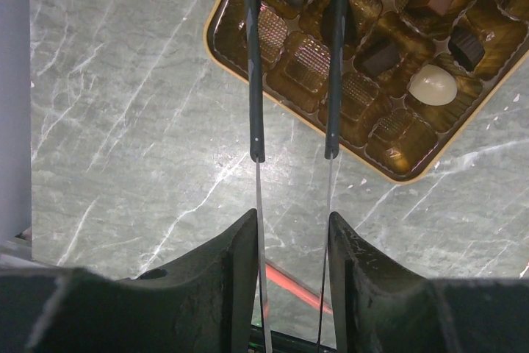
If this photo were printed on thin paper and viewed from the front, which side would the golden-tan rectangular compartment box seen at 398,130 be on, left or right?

Right.

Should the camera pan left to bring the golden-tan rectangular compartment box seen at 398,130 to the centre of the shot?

No.

